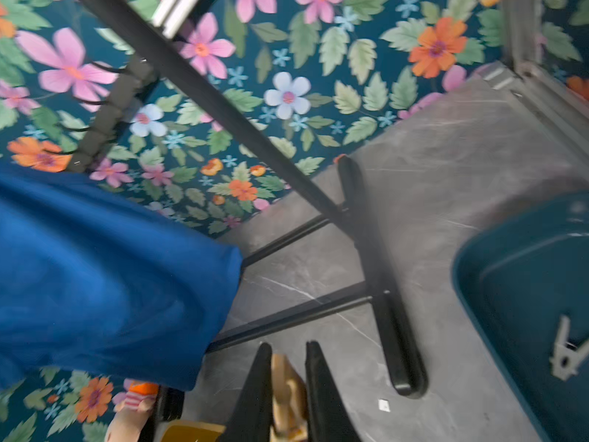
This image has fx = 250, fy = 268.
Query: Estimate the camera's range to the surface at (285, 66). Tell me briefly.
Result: Close to 42.5 centimeters.
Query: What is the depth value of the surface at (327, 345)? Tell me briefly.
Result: It's about 41.2 centimeters away.
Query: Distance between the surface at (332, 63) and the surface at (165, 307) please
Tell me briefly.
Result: Around 52.0 centimeters.
